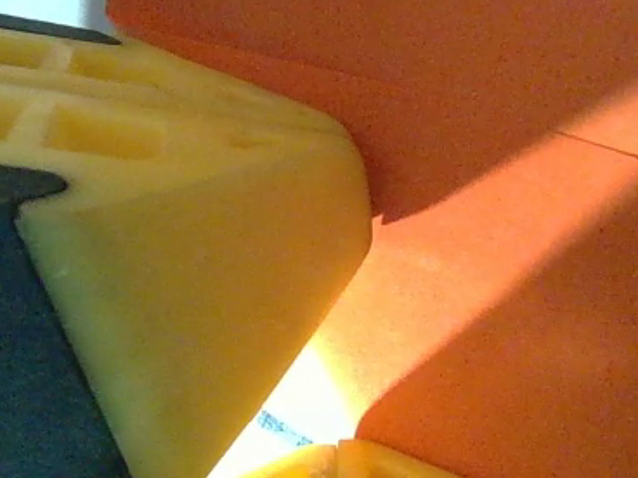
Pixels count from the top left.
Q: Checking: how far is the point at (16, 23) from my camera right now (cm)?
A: 8.4 centimetres
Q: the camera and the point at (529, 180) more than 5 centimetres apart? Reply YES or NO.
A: YES
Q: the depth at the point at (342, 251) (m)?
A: 0.076 metres
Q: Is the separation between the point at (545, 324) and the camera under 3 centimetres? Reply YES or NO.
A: NO
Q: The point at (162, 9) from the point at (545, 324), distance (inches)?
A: 2.6 inches
